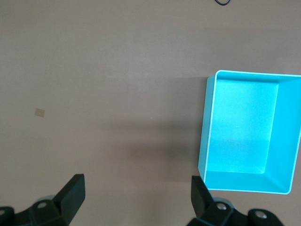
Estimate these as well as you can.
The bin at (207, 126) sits 49.5 cm from the camera.
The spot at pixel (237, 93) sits 55.1 cm from the camera.
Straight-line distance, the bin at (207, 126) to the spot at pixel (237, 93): 15.7 cm.
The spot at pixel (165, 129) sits 57.0 cm from the camera.
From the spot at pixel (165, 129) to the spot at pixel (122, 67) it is 23.2 cm.
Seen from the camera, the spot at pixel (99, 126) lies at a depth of 57.2 cm.
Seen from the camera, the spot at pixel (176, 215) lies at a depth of 60.7 cm.
